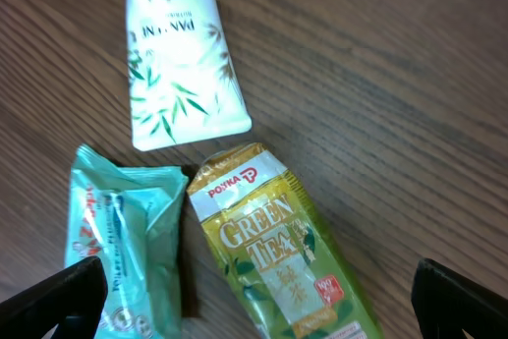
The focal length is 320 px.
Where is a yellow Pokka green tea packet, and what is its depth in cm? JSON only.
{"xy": [295, 286], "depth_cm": 17.5}
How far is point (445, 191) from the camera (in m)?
0.21
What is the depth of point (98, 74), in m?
0.22
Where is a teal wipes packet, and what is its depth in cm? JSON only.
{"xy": [125, 199], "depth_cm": 18.1}
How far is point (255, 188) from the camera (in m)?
0.18
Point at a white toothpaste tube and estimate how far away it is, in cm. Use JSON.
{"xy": [188, 109], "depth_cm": 19.7}
